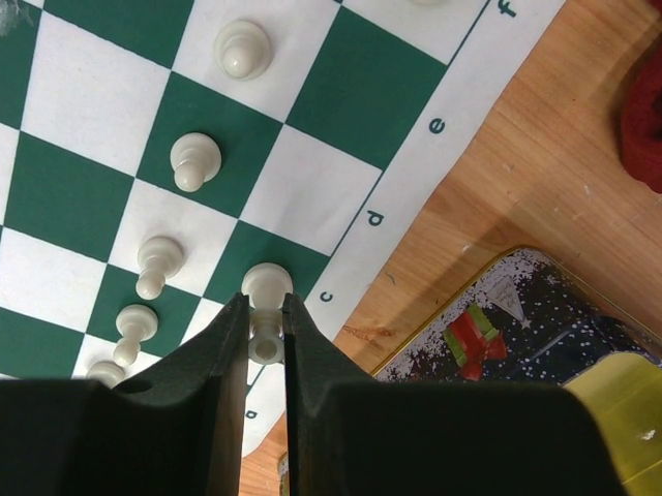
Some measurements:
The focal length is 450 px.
### Depth order question: does pixel 200,469 come after pixel 310,215 going away from the camera?
no

### Depth order question: does pixel 566,439 come after pixel 203,114 going away from the camera?
no

### Depth order question: does pixel 209,35 come after pixel 405,169 going away from the camera?
no

